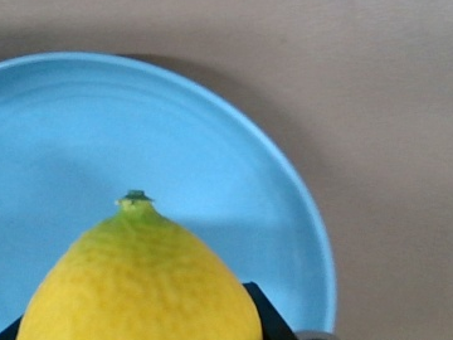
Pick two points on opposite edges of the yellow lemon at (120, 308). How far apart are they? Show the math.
Real span ~ 5.5 cm
Opposite edges: (27, 308), (256, 308)
Span in the image = 256 - 27 = 229 px
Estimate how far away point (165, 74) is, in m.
0.179
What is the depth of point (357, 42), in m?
0.189
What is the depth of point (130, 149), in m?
0.201
